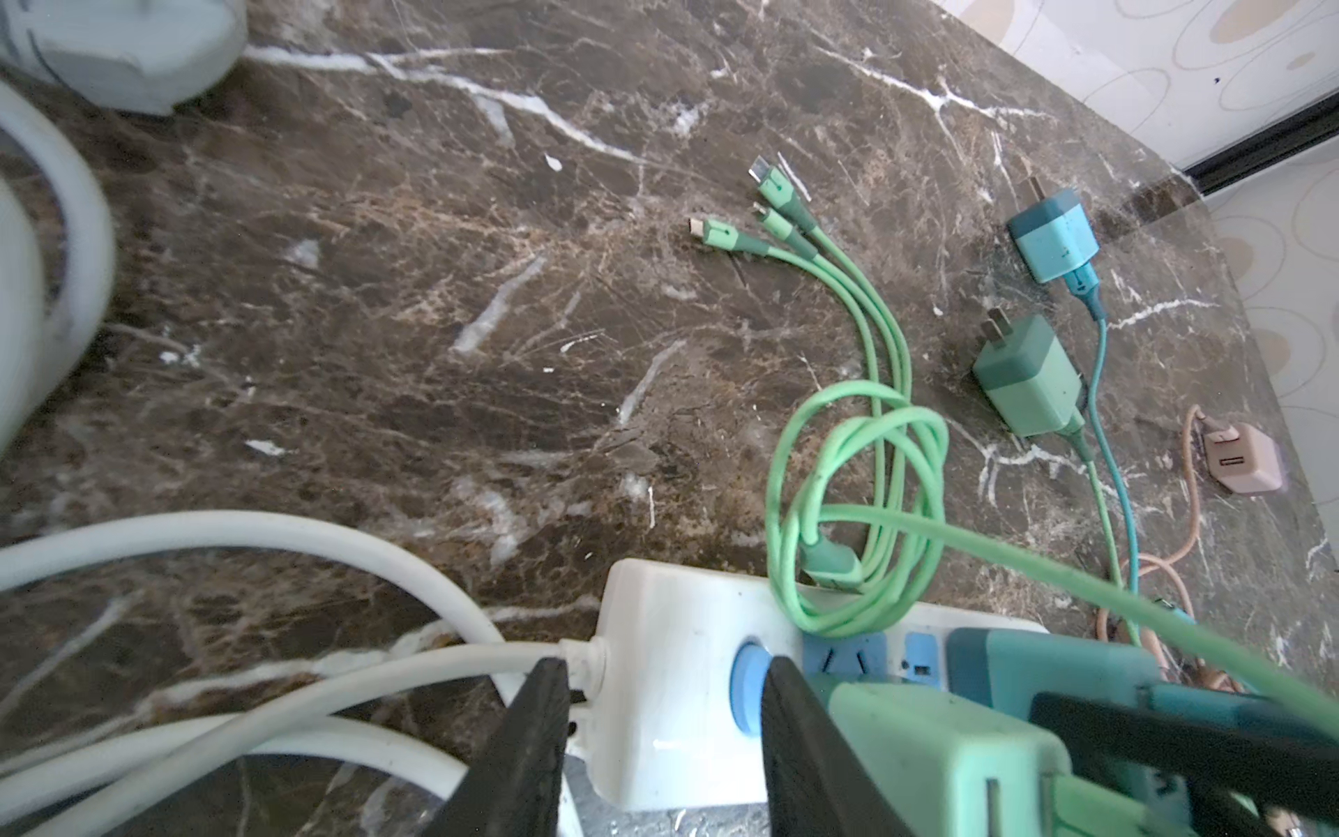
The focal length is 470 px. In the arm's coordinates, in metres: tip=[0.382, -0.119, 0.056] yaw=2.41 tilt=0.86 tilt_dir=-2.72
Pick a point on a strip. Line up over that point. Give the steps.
Strip: pixel (673, 709)
Going straight down, the gripper lands at: (622, 671)
Offset right in the image ≈ 0.012 m
Offset up in the image ≈ -0.008 m
Image right, in the arm's axes = (cos(yaw), sin(yaw)) = (cos(2.41), sin(2.41)) = (-0.744, 0.668)
Image up, in the arm's axes = (-sin(yaw), cos(yaw)) = (-0.668, -0.744)
Move = offset right × image right + offset up × image up = 0.012 × (-0.744, 0.668) + (-0.008) × (-0.668, -0.744) = (-0.004, 0.014) m
New position = tip + move = (0.382, -0.119) + (-0.004, 0.014) = (0.378, -0.105) m
Length of the move = √((-0.004)² + 0.014²) = 0.015 m
Lined up already (within 0.02 m)? 0.015 < 0.02, so yes
